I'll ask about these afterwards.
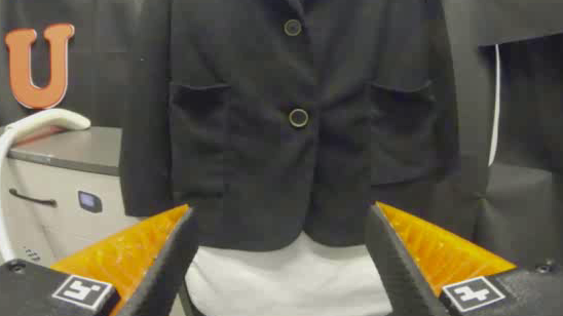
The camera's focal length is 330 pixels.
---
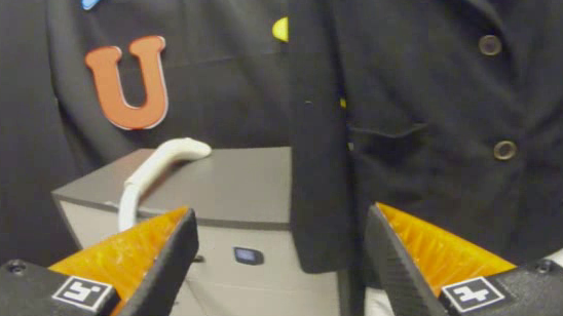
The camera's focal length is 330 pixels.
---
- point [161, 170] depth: 591 mm
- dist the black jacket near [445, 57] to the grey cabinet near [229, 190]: 368 mm
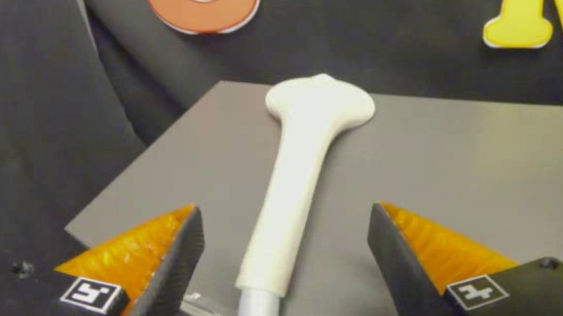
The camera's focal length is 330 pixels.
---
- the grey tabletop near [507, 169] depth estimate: 218 mm
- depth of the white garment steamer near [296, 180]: 228 mm
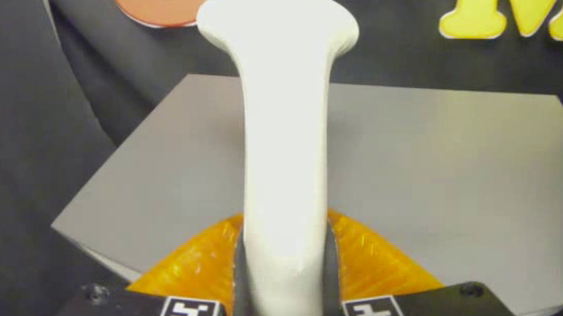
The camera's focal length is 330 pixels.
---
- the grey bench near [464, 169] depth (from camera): 250 mm
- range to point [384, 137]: 293 mm
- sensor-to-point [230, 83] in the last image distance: 389 mm
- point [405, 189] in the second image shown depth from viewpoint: 336 mm
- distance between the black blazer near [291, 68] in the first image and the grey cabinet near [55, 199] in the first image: 452 mm
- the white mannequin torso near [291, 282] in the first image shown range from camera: 434 mm
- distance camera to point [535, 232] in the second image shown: 319 mm
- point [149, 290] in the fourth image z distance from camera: 89 mm
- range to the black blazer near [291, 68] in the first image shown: 396 mm
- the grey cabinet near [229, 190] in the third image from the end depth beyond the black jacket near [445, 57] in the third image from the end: 213 mm
